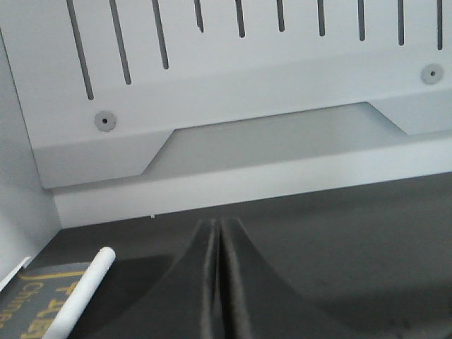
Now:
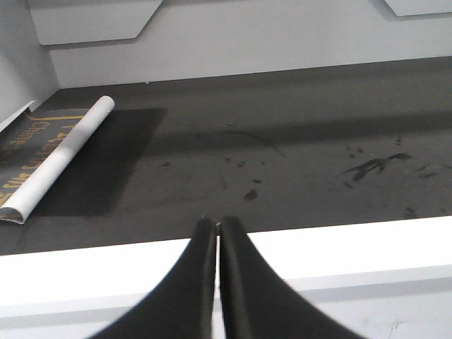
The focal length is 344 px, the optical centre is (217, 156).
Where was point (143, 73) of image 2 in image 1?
[148, 207]
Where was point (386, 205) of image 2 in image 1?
out of view
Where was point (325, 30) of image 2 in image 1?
[334, 152]
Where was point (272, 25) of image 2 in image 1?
[279, 151]
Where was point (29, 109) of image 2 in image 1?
[22, 267]
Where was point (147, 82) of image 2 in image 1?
[152, 215]
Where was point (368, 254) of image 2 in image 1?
out of view
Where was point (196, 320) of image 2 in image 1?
on the gripper
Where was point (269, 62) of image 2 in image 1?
[280, 187]
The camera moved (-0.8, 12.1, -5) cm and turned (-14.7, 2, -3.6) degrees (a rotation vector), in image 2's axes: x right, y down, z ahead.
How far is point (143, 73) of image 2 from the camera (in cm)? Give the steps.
In image 1: (148, 207)
Lens distortion: small
Without the rotation = (148, 207) rotated by (14.7, -2, 3.6) degrees = (135, 113)
Disparity in y = 113 - 73 = 40 px
Pixels from centre = 113 - 156 = -43 px
Depth = (focal length * move down - pixels from centre * move ahead) / disparity = (344 * 12.1 - (-43) * (-5)) / 40 = (4162.4 - 215) / 40 = 3947.4 / 40 = 98.7 cm
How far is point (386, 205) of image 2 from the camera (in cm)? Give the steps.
In image 1: out of view, so can't triangulate
Depth by eye ≈ 43.0 cm
